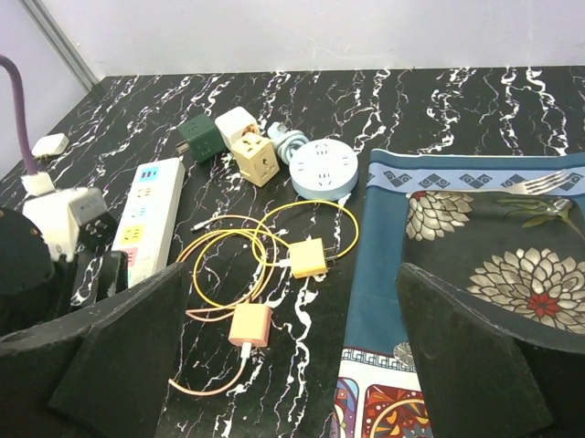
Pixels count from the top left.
Which edge of the image, right or left, is the round white socket closer to than the gripper is?
(1) right
(2) left
Answer: 1
A hand reaching in from which edge of the photo is less likely to knock the blue flowered placemat at (439, 201), left or right?
(1) right
(2) left
Answer: 2
